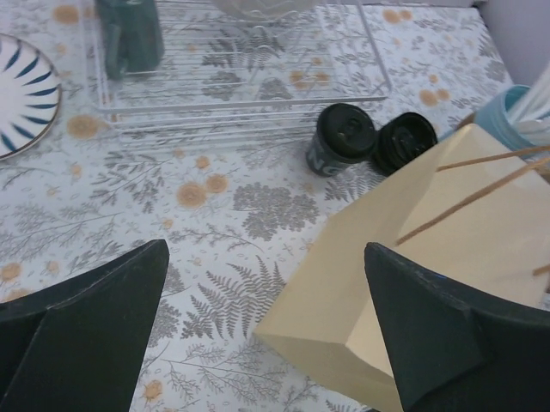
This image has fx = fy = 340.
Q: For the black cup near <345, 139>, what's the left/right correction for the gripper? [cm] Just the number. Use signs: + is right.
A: 10.1
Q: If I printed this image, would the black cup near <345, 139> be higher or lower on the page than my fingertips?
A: Higher
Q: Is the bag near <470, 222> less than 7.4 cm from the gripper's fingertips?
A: No
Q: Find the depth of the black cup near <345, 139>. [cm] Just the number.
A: 44.5
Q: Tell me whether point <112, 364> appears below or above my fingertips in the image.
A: Below
